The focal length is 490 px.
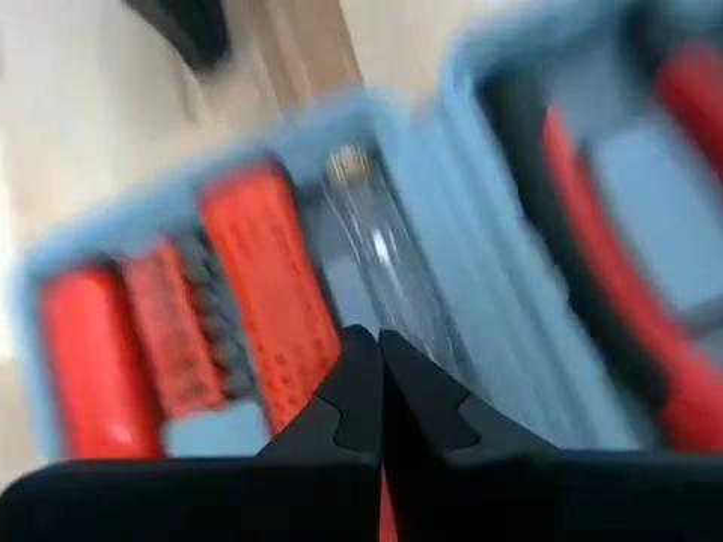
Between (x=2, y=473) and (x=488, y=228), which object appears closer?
(x=488, y=228)

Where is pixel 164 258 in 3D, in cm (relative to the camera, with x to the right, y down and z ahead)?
(-5.3, -0.3, 13.0)

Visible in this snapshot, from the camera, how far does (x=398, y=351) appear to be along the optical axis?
0.307 ft

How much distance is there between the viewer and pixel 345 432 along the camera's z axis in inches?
2.49

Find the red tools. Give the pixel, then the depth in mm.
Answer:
(255, 258), 120 mm

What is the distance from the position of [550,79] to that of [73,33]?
16.7 cm

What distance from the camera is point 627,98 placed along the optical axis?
11.8 centimetres

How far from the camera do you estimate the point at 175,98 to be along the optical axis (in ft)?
0.526

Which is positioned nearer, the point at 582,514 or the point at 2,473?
the point at 582,514

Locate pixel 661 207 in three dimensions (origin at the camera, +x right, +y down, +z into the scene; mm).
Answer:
(66, -14, 111)

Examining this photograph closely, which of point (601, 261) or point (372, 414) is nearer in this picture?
point (372, 414)

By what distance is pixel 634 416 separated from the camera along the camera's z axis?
10.6cm

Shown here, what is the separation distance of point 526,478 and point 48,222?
17.7 centimetres

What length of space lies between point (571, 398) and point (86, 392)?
11.7 cm

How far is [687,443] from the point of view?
10.1 centimetres

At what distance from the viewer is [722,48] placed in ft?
0.371

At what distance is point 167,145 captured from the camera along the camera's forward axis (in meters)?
0.158

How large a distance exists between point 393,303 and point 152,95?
0.368ft
